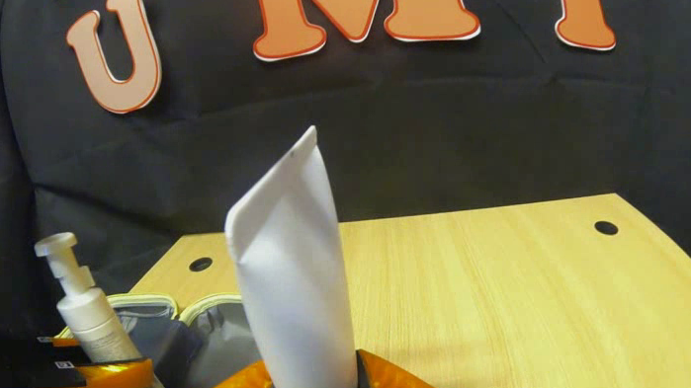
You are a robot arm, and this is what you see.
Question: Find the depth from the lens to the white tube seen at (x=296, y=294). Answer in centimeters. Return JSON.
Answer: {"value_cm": 8.3}

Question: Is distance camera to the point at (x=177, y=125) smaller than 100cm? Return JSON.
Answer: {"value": true}

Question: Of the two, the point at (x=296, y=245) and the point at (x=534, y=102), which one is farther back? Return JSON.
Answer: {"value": "point at (x=534, y=102)"}

